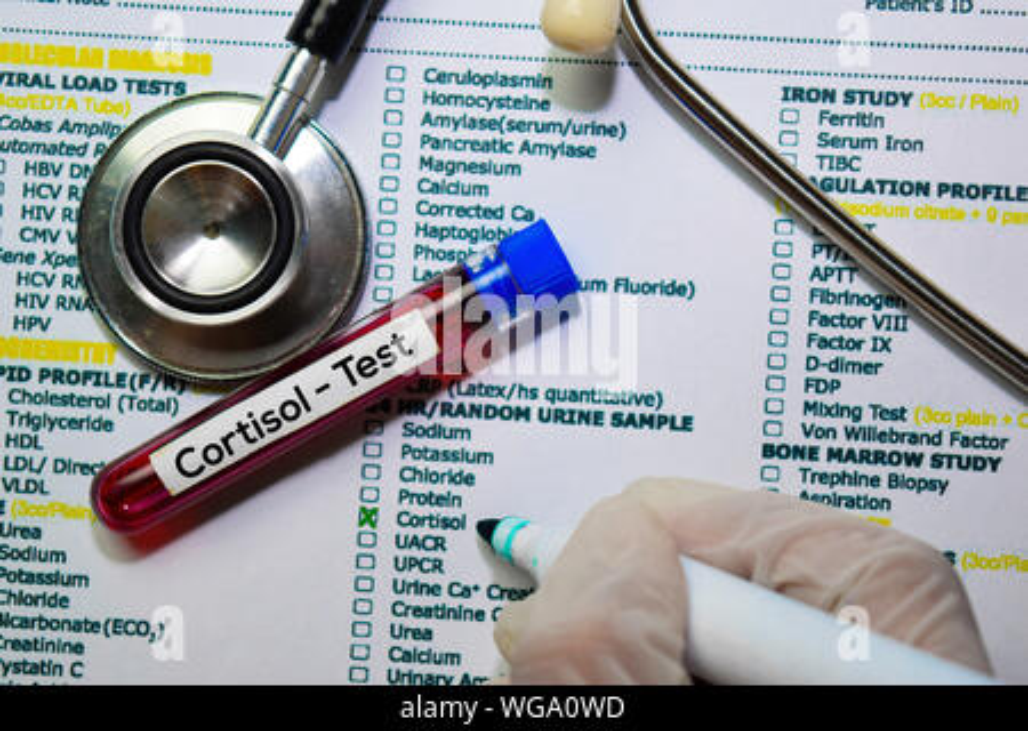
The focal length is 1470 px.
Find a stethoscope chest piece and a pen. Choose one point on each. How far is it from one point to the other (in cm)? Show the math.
Stethoscope chest piece: at (220, 241), depth ≈ 23.3 cm
Pen: at (750, 627), depth ≈ 21.1 cm
Gap in the image plane ≈ 9.9 cm
Depth gap = 23.3 - 21.1 = 2.2 cm
Straight-line distance = sqrt(gap in the image plane^2 + depth gap^2) = sqrt(9.9^2 + 2.2^2) = 10.1 cm
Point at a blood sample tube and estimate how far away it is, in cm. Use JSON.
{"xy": [330, 382], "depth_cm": 22.9}
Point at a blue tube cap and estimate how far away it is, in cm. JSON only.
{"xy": [540, 263], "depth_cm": 23.0}
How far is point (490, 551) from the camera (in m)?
0.24
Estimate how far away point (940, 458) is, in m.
0.24
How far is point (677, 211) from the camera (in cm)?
24.0
